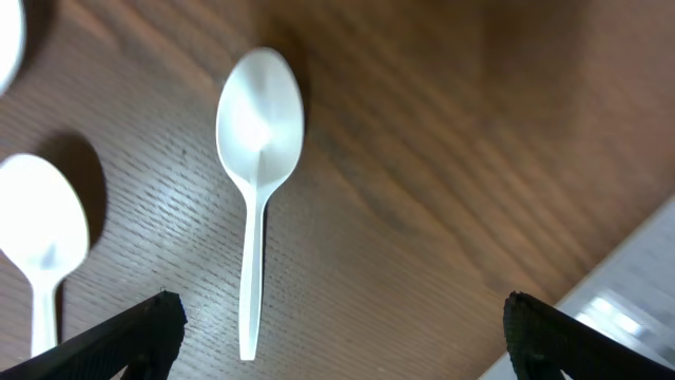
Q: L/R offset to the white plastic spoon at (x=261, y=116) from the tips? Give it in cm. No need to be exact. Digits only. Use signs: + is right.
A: -3
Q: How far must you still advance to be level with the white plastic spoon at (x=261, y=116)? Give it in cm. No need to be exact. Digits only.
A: 8
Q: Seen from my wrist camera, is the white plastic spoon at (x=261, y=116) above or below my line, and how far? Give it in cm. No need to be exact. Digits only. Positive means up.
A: 4
